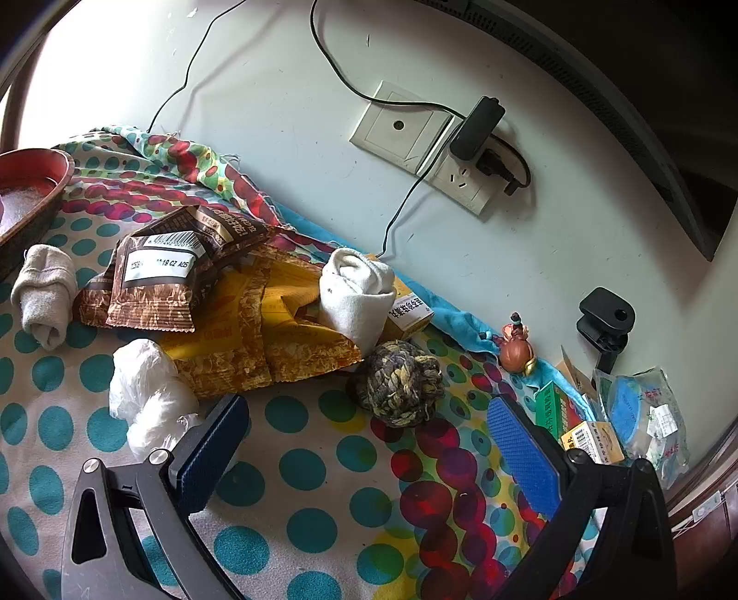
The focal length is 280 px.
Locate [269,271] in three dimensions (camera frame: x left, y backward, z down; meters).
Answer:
(0.070, -0.194, -0.032)

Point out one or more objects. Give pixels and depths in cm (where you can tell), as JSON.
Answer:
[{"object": "crumpled plastic bag", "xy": [148, 393], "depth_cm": 8.5}, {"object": "grey sock", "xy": [46, 296]}, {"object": "white sock", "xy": [355, 296], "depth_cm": 16.1}, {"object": "knotted rope ball", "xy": [400, 382]}, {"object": "small figurine", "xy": [515, 349], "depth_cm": 29.7}]

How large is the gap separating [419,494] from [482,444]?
81 mm

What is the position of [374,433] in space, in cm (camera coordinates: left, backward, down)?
(-0.5, -17.0, 7.5)

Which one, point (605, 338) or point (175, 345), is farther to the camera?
point (605, 338)

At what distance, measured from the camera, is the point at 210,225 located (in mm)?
151

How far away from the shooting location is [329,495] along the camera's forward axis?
127 millimetres

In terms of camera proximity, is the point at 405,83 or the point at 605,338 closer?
the point at 405,83

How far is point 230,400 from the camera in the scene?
0.316 ft

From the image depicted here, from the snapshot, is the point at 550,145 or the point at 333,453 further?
the point at 550,145

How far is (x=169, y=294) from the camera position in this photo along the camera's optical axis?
3.88 inches

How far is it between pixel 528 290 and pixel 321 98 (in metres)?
0.353

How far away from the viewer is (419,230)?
32.5cm

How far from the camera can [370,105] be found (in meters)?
0.253

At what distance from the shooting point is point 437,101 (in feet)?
0.785

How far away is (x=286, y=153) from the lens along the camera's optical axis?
0.302 meters

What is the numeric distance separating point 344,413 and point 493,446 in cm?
13.4

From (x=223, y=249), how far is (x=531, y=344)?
403 millimetres
